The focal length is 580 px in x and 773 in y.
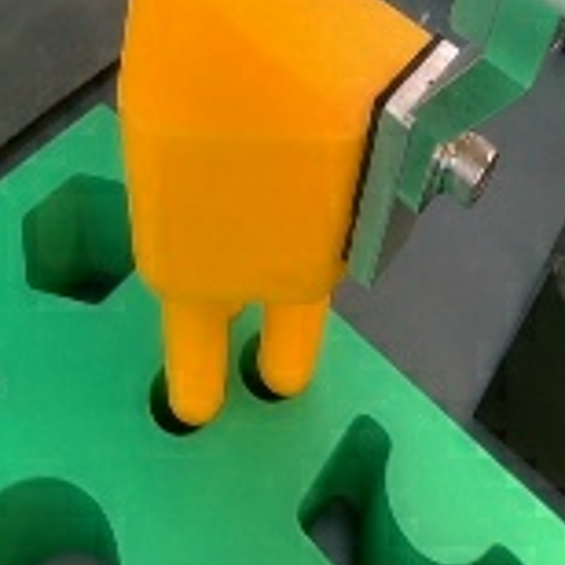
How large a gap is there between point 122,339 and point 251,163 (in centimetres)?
10.2

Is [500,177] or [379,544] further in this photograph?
[500,177]

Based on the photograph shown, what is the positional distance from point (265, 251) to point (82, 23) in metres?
0.249

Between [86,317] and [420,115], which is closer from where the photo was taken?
[420,115]

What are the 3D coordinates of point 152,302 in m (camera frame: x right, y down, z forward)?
(-0.047, 0.005, 0.204)

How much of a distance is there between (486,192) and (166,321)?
0.730 feet

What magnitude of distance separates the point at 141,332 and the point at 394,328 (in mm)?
126

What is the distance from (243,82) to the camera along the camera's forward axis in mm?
111

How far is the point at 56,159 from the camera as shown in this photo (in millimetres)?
234

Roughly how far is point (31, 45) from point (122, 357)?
0.180 m

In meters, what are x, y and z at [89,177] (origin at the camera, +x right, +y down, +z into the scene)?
(-0.080, -0.033, 0.232)

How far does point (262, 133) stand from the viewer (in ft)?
0.355

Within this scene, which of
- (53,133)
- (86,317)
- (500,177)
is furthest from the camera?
(500,177)

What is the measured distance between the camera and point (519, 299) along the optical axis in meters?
0.288

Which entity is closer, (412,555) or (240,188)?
(240,188)

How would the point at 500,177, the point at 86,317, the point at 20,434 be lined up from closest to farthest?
the point at 20,434, the point at 86,317, the point at 500,177

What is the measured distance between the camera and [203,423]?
0.183 meters

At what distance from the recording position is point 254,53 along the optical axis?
0.114 m

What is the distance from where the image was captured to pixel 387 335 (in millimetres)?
270

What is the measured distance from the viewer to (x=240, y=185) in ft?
0.377

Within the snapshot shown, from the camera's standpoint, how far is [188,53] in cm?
11.4

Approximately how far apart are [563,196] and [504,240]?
4.8 centimetres

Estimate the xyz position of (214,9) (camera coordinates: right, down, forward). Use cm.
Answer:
(-1.4, -4.3, 11.8)
